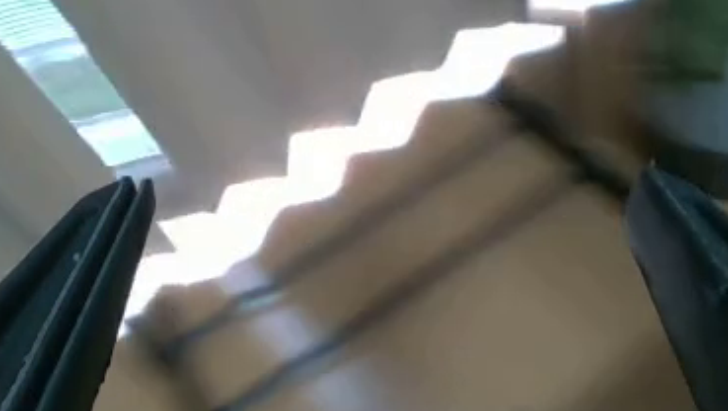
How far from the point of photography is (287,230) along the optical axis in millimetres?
1217

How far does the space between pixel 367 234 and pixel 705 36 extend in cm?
63.0

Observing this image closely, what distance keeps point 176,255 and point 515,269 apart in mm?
608

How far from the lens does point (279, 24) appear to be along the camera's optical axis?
104.6 centimetres

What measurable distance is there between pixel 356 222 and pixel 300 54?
1.010 feet

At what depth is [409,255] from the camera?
3.649 feet

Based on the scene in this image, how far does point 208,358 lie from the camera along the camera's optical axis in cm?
110.0

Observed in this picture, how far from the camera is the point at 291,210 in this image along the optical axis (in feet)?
4.065

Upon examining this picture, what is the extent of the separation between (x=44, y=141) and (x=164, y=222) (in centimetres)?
25.8

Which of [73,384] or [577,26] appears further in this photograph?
[577,26]

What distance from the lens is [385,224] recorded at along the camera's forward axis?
3.809 feet

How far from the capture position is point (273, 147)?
1173 millimetres

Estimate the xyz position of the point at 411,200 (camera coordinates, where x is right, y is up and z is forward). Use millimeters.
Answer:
(81, 10, 1176)

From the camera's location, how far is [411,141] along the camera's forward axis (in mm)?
1262

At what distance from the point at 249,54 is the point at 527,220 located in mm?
523

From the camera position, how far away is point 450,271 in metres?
1.072

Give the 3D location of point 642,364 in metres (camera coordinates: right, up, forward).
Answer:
(0.377, -0.216, 0.901)

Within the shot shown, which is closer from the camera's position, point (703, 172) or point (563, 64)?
point (703, 172)

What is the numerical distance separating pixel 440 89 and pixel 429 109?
0.153 feet

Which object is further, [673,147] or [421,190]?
[421,190]

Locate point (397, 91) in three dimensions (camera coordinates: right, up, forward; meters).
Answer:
(0.060, 0.218, 1.260)

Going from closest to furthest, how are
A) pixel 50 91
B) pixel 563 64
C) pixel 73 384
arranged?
pixel 73 384, pixel 50 91, pixel 563 64

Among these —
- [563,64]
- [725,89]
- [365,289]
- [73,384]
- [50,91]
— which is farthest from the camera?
[563,64]
